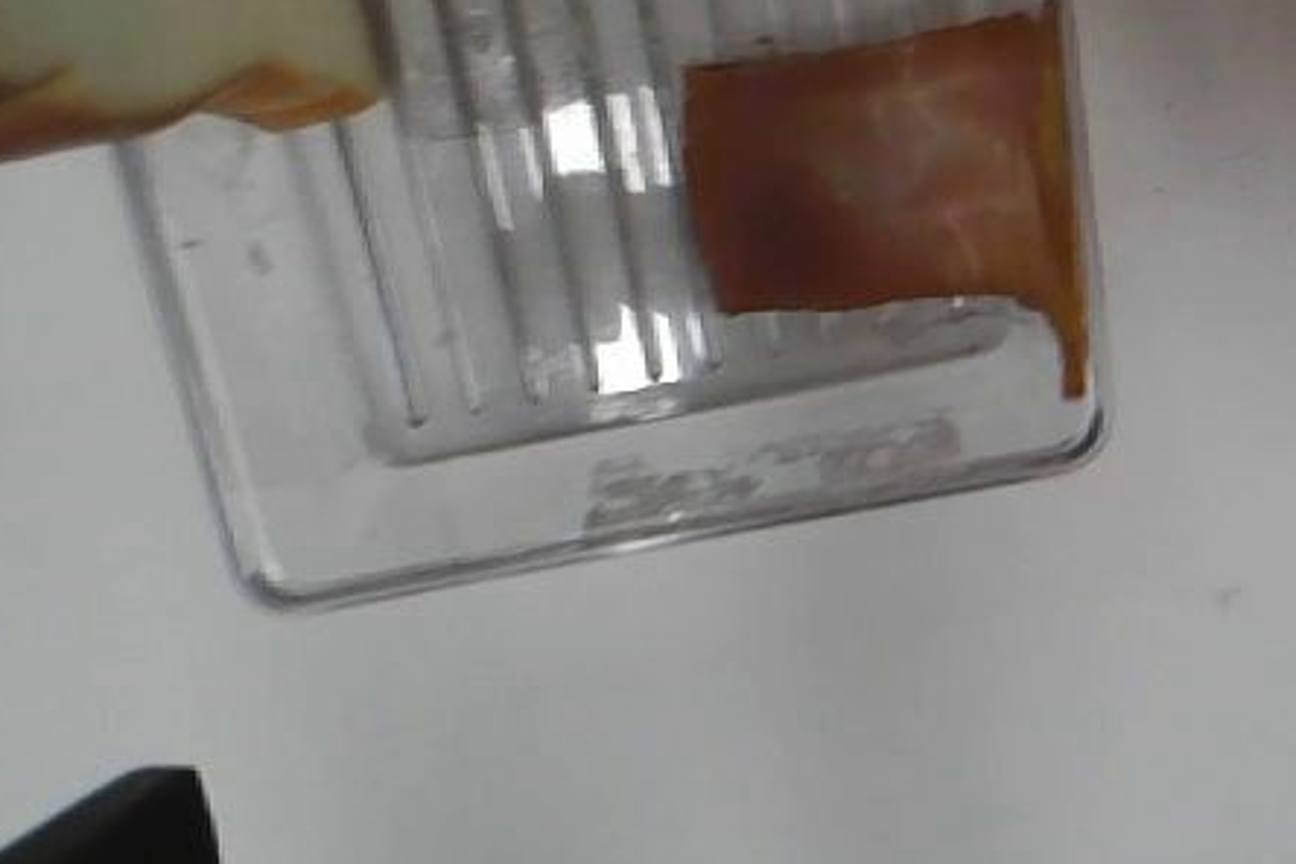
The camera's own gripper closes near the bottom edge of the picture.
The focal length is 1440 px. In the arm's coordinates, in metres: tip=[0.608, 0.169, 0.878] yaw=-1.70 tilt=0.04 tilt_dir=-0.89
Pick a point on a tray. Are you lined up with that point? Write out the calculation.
Tray: pixel (456, 357)
Spot straight below the gripper: (757, 389)
Error right in the image ≈ -0.053 m
Error up in the image ≈ 0.005 m
Image right, in the arm's axes = (cos(yaw), sin(yaw)) = (cos(-1.70), sin(-1.70)) = (-0.129, -0.992)
Image up, in the arm's axes = (-sin(yaw), cos(yaw)) = (0.992, -0.129)
Move = error right × image right + error up × image up = -0.053 × (-0.129, -0.992) + 0.005 × (0.992, -0.129) = (0.012, 0.052) m
Target = tip + move = (0.608, 0.169) + (0.012, 0.052) = (0.620, 0.221) m
Distance to move = √(0.012² + 0.052²) = 0.053 m
Lined up (within 0.02 m)? 0.053 ≥ 0.02, so no
